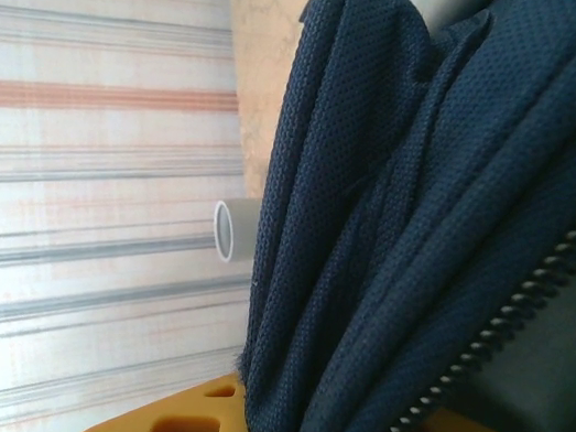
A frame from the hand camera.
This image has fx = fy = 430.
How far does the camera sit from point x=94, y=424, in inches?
That's 24.5 inches.
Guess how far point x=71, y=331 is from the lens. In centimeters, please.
61.8 centimeters from the camera.
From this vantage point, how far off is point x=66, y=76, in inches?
Roughly 24.9 inches from the viewpoint.
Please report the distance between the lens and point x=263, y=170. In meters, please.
0.587 meters from the camera.
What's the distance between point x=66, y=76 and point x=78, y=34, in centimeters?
Just about 6.5 centimeters.
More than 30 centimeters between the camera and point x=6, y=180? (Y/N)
Y
